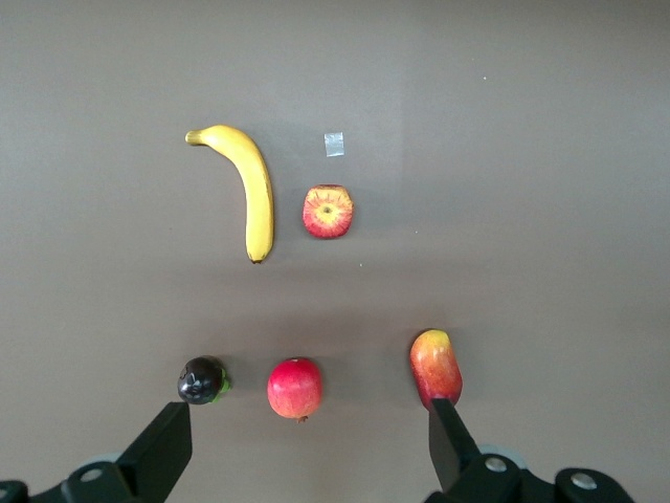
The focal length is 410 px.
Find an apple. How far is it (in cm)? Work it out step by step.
Position in the image: (329, 204)
Edge pixels: (328, 184), (328, 238)
Apparent size = 238 - 184 = 54 px
Actual size ~ 6.7 cm
Distance from the camera = focal length * actual size / apparent size = 410 * 6.7 / 54 = 50.9 cm
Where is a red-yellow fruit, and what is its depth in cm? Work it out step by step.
Position in the image: (433, 364)
Edge pixels: (413, 375), (456, 362)
Apparent size = sqrt((456 - 413)**2 + (375 - 362)**2) = 45 px
Actual size ~ 6.1 cm
Distance from the camera = focal length * actual size / apparent size = 410 * 6.1 / 45 = 55.6 cm
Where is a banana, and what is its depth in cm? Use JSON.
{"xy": [226, 140], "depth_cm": 51.3}
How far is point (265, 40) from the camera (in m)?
0.518
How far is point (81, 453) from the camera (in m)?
0.615
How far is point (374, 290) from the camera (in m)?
0.578
